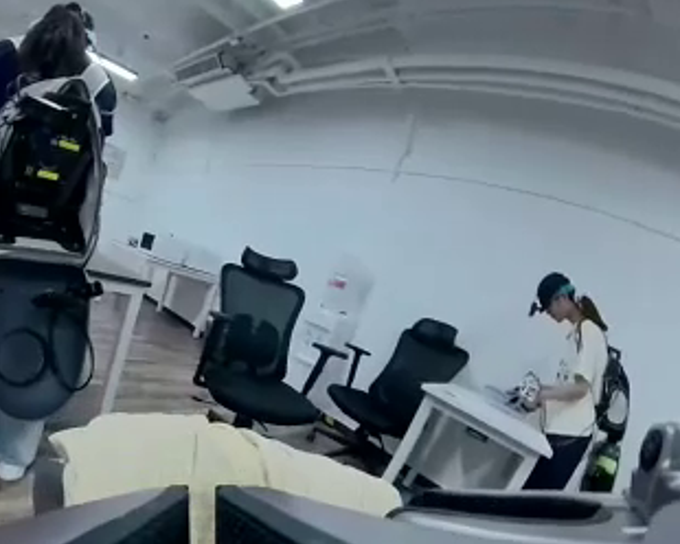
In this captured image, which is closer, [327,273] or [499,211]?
[499,211]

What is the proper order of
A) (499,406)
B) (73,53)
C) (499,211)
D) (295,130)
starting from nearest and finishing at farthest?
1. (73,53)
2. (499,406)
3. (499,211)
4. (295,130)

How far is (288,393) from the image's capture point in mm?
1512

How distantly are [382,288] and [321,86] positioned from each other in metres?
1.87

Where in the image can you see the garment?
(165, 459)

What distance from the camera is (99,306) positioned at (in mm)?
2871

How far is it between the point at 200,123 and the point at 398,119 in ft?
9.54

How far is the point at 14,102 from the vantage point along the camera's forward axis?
1.577ft

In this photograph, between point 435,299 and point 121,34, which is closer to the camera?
point 435,299

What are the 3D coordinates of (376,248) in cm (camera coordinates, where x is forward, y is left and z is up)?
(275.6, -28.4, 18.1)

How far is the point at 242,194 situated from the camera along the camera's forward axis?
11.799 feet

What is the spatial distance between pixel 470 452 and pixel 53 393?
2.34 metres

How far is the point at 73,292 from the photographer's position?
66.4 centimetres

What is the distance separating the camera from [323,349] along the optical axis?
1.56 metres

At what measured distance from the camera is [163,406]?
157.0 cm

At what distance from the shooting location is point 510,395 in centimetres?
202.5

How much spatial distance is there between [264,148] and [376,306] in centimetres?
220.2

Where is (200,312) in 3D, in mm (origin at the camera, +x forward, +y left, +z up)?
(3441, 1517, -432)
